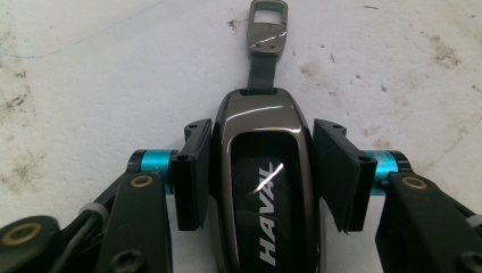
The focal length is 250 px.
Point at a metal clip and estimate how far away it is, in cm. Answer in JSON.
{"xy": [266, 33], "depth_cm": 12.0}
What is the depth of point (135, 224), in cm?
5.4
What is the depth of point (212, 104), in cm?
12.1
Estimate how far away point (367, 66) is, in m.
0.13
